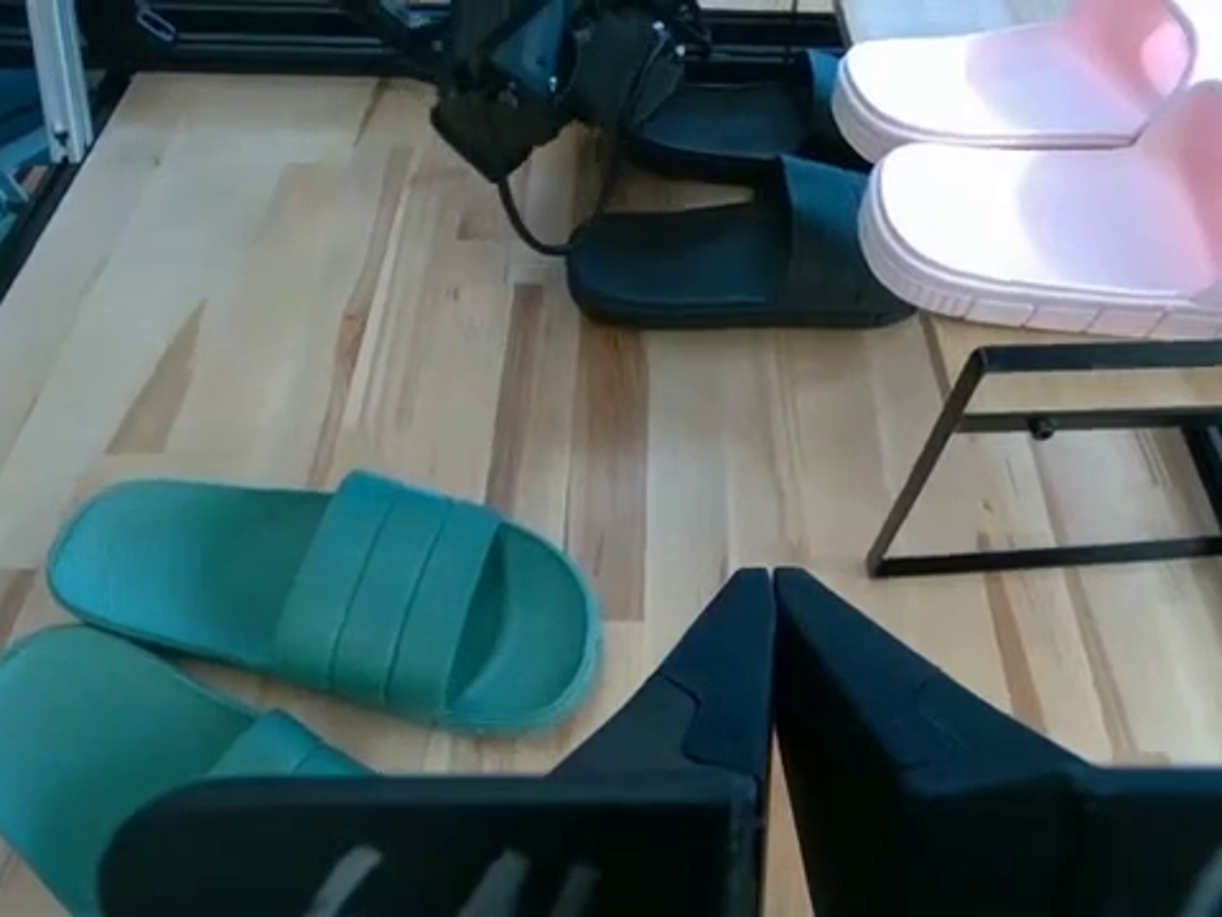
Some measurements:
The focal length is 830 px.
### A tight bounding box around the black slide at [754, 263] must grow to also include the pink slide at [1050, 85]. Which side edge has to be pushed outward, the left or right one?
right

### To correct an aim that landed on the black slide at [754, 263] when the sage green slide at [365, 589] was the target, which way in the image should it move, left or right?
left

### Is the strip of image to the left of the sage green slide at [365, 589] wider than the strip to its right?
no

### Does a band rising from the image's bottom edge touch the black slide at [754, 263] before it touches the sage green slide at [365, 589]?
no

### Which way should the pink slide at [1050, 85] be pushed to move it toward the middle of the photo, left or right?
left

